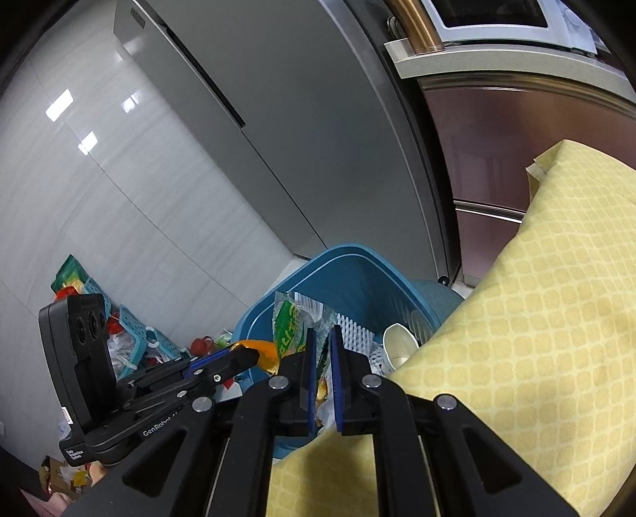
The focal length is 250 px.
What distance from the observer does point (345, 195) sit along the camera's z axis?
2.196 ft

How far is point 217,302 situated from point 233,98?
102.2 cm

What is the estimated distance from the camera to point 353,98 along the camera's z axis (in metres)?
0.375

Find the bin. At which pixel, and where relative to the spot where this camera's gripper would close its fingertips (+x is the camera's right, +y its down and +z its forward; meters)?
(346,250), offset (0.030, -0.064, 0.145)

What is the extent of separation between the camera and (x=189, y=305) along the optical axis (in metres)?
1.148

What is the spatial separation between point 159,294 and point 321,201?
0.903 meters

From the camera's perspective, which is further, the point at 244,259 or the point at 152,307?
the point at 244,259

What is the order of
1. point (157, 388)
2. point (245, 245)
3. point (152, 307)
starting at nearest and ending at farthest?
point (157, 388), point (152, 307), point (245, 245)

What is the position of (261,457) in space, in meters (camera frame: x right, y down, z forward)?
(-0.014, 0.044, 0.046)

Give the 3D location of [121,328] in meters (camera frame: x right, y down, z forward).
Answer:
(-0.828, 0.221, 0.755)

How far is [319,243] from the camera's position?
3.541 ft

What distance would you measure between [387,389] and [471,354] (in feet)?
0.191

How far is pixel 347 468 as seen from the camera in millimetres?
91

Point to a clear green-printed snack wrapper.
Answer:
(294, 325)

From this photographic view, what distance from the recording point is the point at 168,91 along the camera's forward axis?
0.658 metres

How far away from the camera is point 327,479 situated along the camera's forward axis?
0.091 m

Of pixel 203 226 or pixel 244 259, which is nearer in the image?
pixel 203 226

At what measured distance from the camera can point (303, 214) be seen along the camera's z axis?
0.938 m
